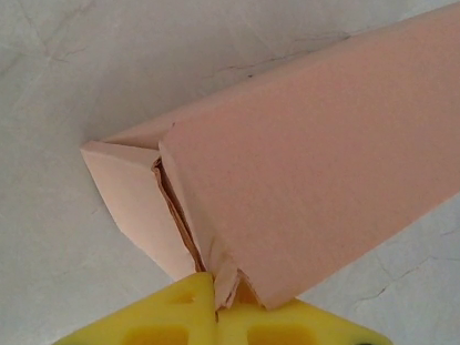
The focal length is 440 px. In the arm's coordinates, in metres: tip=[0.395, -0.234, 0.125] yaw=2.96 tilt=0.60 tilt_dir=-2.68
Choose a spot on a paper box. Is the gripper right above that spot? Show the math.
Paper box: pixel (353, 155)
Where the gripper would land: (153, 244)
Gap right in the picture ≈ 0.027 m
Gap up in the picture ≈ 0.030 m
Picture right, in the arm's axes = (cos(yaw), sin(yaw)) = (cos(2.96), sin(2.96)) = (-0.984, 0.181)
Picture up, in the arm's axes = (-sin(yaw), cos(yaw)) = (-0.181, -0.984)
Move = gap right × picture right + gap up × picture up = 0.027 × (-0.984, 0.181) + 0.030 × (-0.181, -0.984) = (-0.032, -0.025) m
Goal = tip + move = (0.395, -0.234) + (-0.032, -0.025) = (0.363, -0.259) m
Length of the move = √((-0.032)² + (-0.025)²) = 0.041 m
Lined up (within 0.02 m)? 0.041 ≥ 0.02, so no
